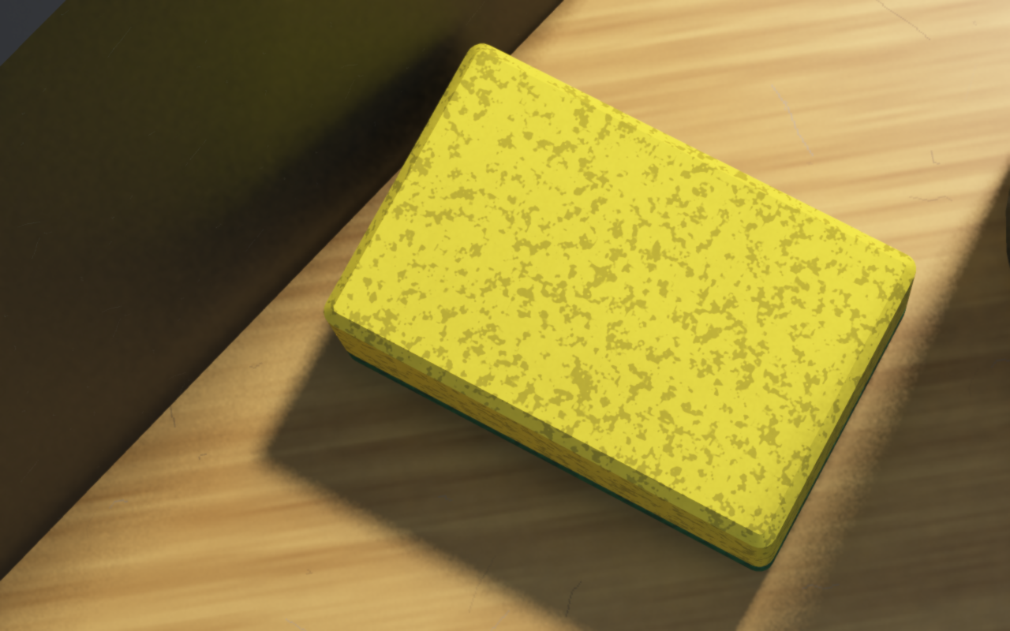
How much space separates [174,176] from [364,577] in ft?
0.346

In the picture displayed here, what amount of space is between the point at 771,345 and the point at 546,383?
3.9 cm

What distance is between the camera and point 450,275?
19.25 inches

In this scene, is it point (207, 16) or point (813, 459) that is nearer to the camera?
point (207, 16)

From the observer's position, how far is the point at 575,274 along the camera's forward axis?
19.18 inches

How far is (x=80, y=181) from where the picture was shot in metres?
0.409

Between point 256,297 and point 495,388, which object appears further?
point 256,297

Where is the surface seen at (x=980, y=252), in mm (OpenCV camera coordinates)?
(87, -11, 517)

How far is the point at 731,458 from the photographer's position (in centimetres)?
47.8

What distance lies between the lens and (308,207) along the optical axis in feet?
1.649

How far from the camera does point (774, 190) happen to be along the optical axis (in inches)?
19.26

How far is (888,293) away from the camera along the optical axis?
18.98 inches

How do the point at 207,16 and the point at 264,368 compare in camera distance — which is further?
the point at 264,368

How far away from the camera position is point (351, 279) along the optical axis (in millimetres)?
490

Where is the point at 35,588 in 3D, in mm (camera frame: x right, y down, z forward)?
(-86, 50, 518)

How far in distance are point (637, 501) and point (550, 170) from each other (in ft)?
0.198

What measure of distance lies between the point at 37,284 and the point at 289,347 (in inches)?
4.09
